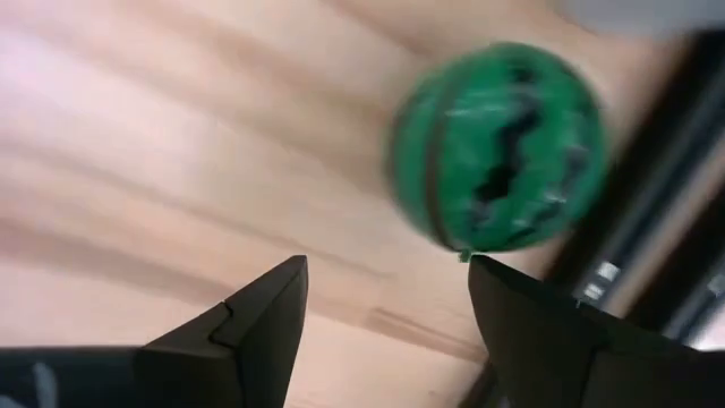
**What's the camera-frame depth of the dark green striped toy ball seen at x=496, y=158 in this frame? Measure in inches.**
About 3.7 inches.

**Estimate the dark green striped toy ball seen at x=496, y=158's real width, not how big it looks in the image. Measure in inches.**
About 2.4 inches.

